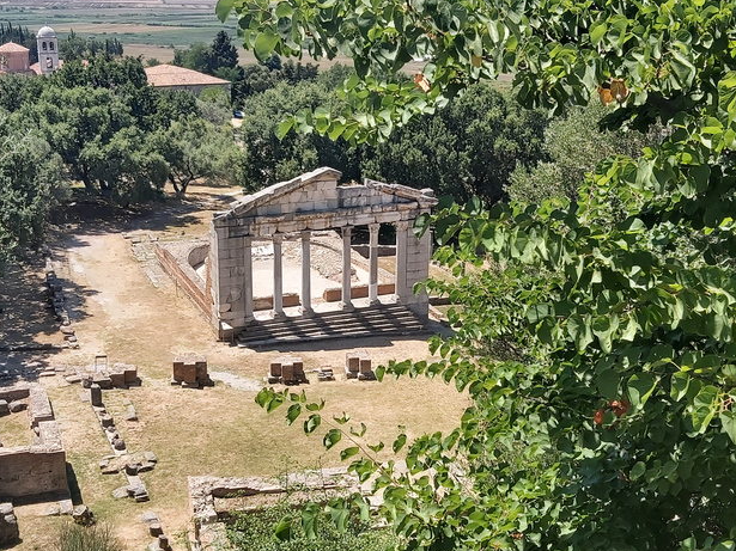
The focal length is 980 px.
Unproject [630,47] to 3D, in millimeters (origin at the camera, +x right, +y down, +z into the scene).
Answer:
(2002, -1746, 7443)

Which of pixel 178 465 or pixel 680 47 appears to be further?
pixel 178 465

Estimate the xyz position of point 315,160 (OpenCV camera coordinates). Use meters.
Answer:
(-2.69, -5.87, 50.04)

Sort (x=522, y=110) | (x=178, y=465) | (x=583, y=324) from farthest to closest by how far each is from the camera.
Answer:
(x=522, y=110)
(x=178, y=465)
(x=583, y=324)

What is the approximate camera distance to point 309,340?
111 feet

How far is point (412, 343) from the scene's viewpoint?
112ft

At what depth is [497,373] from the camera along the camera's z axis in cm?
941

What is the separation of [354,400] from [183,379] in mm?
5176

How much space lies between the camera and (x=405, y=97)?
284 inches

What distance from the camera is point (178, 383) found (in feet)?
95.7

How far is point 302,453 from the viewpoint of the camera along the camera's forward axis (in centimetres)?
2399

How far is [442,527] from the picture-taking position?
804 centimetres

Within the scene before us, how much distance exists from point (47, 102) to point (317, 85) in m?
15.7

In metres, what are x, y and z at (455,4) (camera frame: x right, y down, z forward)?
(0.61, -1.90, 6.84)

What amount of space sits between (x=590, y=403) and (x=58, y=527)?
553 inches

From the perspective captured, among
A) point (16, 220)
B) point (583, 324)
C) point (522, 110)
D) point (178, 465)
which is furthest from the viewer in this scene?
point (522, 110)

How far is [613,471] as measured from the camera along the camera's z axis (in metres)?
8.13

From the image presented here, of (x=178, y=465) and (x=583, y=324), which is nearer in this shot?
(x=583, y=324)

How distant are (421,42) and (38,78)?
62854 millimetres

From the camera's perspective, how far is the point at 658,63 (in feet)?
23.7

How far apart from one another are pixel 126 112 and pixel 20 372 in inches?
1199

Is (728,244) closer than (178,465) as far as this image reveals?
Yes

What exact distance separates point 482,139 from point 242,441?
27723mm
